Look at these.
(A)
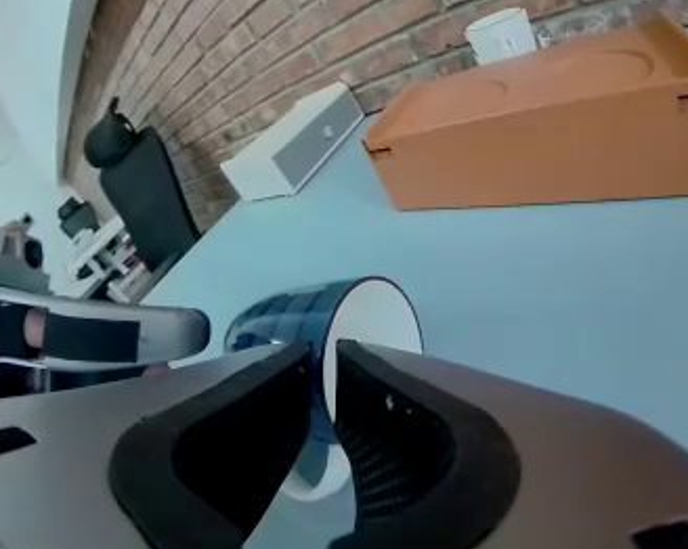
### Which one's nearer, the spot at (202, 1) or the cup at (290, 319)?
The cup at (290, 319)

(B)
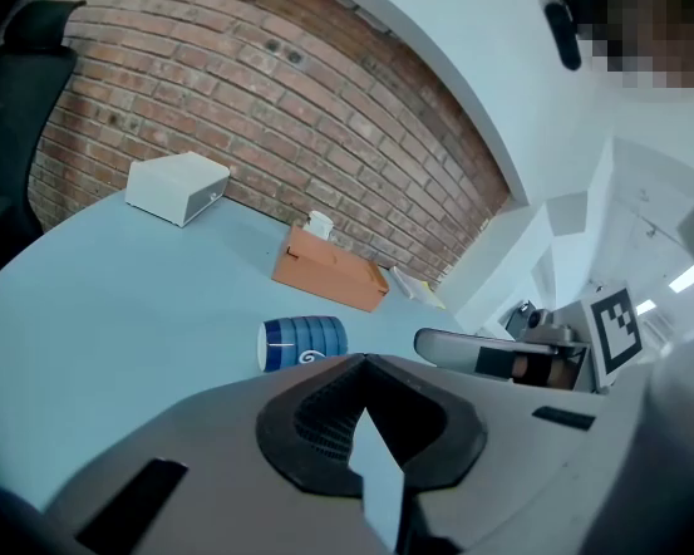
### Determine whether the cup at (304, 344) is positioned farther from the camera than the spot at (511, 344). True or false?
True

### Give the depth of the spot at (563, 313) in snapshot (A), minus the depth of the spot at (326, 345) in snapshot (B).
-5.0 centimeters

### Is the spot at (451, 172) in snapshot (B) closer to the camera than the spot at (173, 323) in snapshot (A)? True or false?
False

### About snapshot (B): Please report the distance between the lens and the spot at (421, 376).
Roughly 7.9 centimeters

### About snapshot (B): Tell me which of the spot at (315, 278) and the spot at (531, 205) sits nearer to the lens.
The spot at (315, 278)

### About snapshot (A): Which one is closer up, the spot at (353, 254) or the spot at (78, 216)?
The spot at (353, 254)

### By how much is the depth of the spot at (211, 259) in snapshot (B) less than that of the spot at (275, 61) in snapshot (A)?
24.4 centimeters

